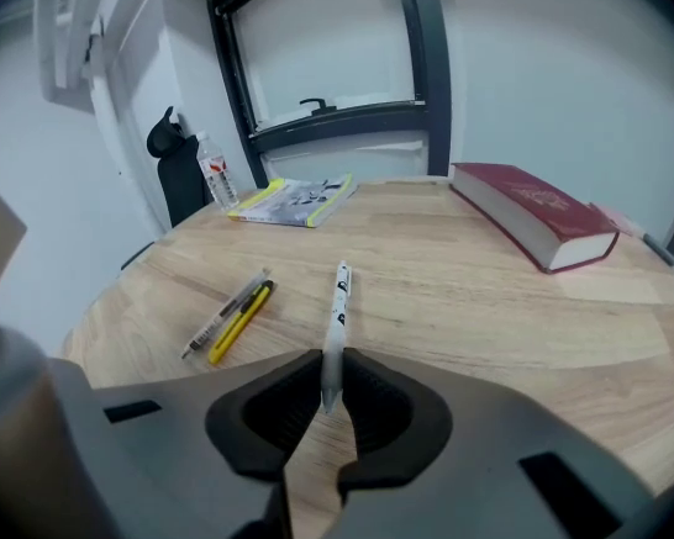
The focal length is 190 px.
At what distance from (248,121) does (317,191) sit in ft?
2.658

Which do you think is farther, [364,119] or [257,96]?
[257,96]

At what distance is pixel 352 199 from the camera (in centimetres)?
36.8

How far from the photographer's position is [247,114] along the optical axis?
718 mm

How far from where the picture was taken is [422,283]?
7.09 inches

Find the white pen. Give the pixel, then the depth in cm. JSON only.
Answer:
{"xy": [338, 301], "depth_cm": 14.2}

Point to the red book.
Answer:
(538, 218)

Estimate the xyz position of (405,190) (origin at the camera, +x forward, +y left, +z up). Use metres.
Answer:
(0.362, -0.147, 0.167)

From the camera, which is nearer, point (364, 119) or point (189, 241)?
point (189, 241)

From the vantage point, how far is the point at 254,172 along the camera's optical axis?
0.923 metres

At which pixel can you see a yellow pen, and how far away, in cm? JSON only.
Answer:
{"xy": [247, 312], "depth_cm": 18.2}

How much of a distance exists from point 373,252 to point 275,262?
13.2 centimetres

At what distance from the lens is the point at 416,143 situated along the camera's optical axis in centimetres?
62.1

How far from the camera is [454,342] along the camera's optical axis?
13.0 centimetres

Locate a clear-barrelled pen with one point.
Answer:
(221, 317)

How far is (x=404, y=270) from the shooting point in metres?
0.197

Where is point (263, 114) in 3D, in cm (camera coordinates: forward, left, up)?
(75.2, 38.8, 81.5)

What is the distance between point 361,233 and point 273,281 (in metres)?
0.139

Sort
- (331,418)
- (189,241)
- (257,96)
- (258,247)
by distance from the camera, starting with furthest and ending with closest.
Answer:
(257,96)
(189,241)
(258,247)
(331,418)

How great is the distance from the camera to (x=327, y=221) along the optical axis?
31.1cm
